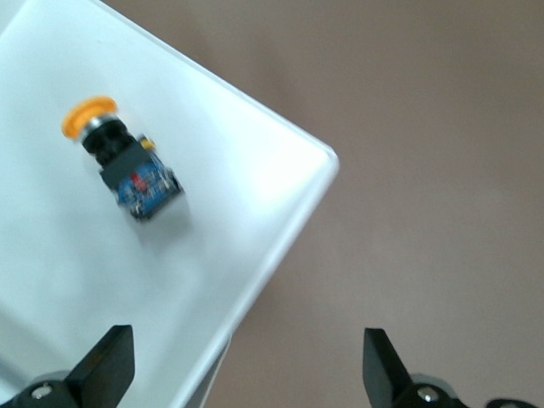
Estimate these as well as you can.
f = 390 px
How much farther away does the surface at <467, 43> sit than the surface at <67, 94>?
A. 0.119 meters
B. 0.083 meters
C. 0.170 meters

C. 0.170 meters

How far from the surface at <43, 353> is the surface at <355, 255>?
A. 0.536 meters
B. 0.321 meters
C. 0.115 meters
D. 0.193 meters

B. 0.321 meters

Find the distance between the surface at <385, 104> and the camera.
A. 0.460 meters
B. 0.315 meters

A. 0.460 meters

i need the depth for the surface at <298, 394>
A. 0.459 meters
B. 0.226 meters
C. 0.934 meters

A. 0.459 meters

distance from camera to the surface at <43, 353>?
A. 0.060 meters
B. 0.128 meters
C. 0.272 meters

C. 0.272 meters

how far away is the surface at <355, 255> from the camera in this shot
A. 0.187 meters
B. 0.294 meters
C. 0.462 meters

C. 0.462 meters

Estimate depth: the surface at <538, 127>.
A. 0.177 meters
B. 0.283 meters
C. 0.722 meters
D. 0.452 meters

D. 0.452 meters

